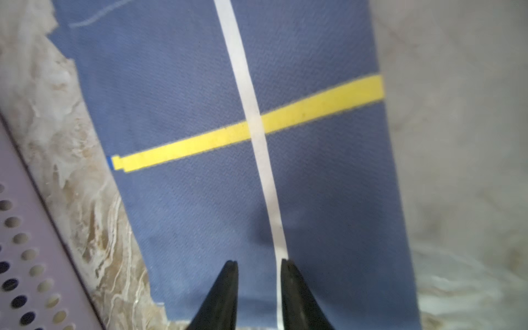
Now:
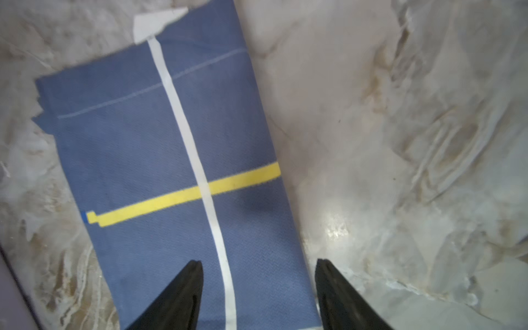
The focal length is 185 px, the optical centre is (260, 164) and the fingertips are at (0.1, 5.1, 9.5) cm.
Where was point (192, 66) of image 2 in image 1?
out of view
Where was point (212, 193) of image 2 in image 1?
[267, 131]
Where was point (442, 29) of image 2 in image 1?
out of view
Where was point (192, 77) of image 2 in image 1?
out of view
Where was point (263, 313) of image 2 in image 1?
[334, 304]
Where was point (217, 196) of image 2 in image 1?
[275, 134]
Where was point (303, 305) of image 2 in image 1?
[399, 304]
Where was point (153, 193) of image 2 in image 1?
[186, 132]
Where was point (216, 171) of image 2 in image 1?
[275, 95]
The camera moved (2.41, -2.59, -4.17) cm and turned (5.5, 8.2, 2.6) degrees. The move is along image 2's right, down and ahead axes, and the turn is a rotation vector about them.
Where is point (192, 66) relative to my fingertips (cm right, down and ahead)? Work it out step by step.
Same point in image 1: out of view, so can't triangulate
Estimated depth ≈ 12.0 cm
Right of the camera ≈ -4.4 cm
Down from the camera ≈ -5.9 cm
From the fingertips = (right, down, depth) − fingertips = (-4.4, -5.9, 12.0) − (0.1, 5.1, 9.5) = (-4.5, -11.0, 2.5) cm
Is that point where the fingertips would close? no
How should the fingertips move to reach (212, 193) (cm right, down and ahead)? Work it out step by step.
Same point in image 1: (267, 131)
Lens distortion: small, but non-square pixels can throw off triangulation
Estimated depth ≈ 13.3 cm
Right of the camera ≈ -3.4 cm
Down from the camera ≈ 1.9 cm
From the fingertips = (right, down, depth) − fingertips = (-3.4, 1.9, 13.3) − (0.1, 5.1, 9.5) = (-3.5, -3.2, 3.8) cm
Is that point where the fingertips would close? no
